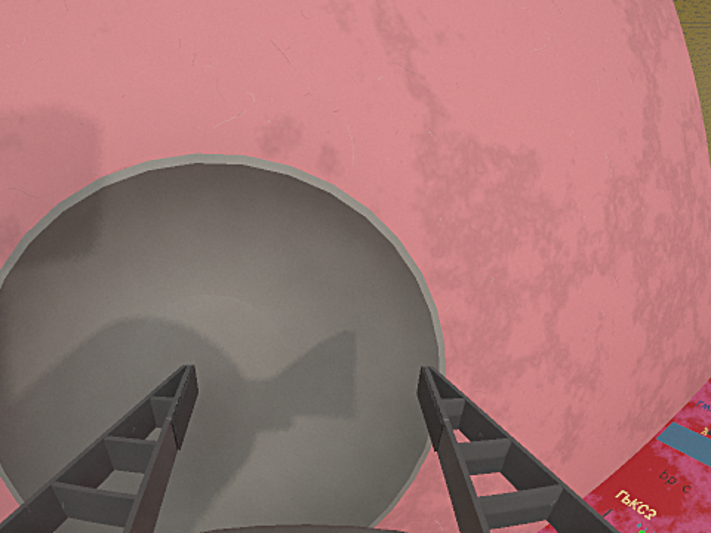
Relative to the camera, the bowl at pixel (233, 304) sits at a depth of 0.183 m.
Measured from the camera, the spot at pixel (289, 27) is 0.178 m away.
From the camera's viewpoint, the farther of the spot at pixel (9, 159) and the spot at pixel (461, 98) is the spot at pixel (461, 98).
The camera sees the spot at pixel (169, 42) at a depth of 0.161 m.
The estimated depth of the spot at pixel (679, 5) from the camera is 1.450 m.
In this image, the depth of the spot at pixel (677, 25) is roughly 0.281 m.
